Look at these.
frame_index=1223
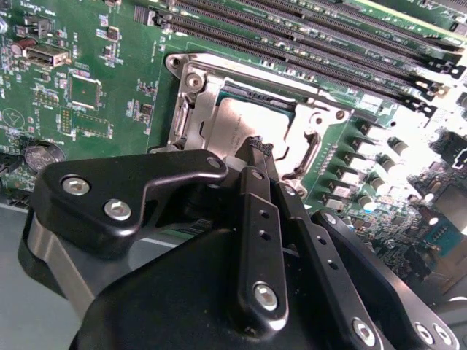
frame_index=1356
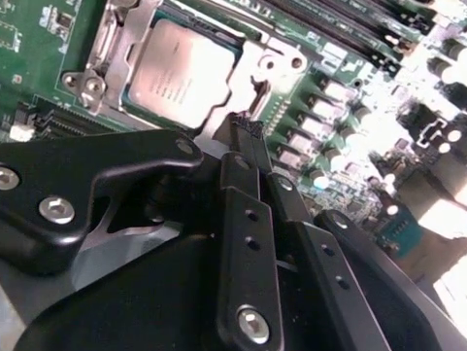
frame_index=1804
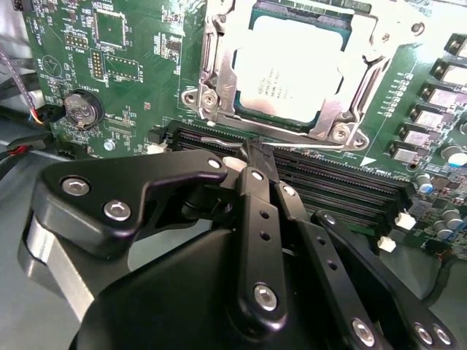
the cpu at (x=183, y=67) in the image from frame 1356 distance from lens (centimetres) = 17.2
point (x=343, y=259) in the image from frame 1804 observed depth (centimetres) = 10.4
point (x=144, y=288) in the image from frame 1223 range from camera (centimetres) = 6.2
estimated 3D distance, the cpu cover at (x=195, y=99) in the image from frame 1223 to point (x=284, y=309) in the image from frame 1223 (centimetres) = 12.0
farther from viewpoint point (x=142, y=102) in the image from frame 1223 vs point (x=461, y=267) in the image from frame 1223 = point (x=461, y=267) in the image from frame 1223
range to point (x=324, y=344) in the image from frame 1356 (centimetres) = 7.4
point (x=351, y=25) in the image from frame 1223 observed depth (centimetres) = 13.6
